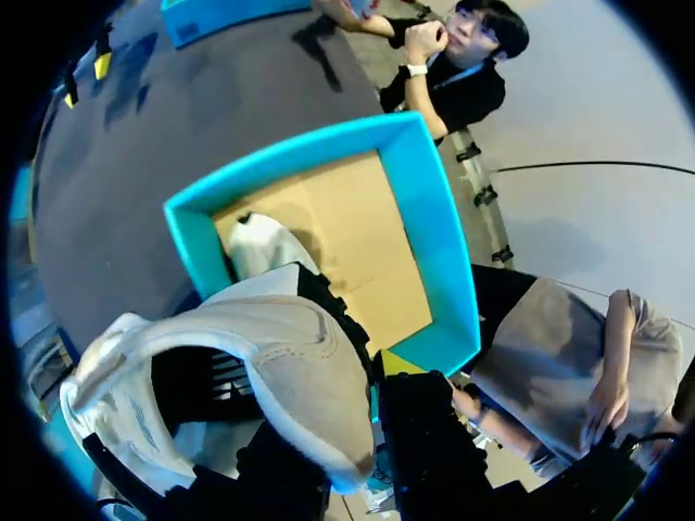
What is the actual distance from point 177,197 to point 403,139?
28.0cm

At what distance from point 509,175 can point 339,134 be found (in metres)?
1.410

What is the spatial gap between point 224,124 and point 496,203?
1651 millimetres

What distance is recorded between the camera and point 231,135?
272 millimetres

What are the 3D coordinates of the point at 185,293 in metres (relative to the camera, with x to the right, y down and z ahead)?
(-0.289, 0.043, 0.288)

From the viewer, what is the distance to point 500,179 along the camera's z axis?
1246mm

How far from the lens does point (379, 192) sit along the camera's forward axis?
1.197ft

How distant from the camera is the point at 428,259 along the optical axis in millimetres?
368

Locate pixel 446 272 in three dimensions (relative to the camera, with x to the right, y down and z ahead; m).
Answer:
(0.129, 0.009, 0.334)

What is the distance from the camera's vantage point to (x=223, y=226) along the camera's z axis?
0.294 m

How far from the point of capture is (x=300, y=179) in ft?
1.048

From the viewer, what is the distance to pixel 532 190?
1.034 metres

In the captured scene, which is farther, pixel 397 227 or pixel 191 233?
pixel 397 227

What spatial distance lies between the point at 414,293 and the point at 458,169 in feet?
4.226

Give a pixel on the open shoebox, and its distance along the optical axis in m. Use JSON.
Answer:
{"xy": [434, 261], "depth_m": 0.351}

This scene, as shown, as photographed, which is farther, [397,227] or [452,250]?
[397,227]

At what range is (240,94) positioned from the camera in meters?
0.258

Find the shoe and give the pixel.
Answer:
(272, 359)

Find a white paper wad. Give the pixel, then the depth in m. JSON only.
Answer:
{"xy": [255, 244], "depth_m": 0.261}

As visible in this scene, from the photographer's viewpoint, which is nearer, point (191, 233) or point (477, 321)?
point (191, 233)
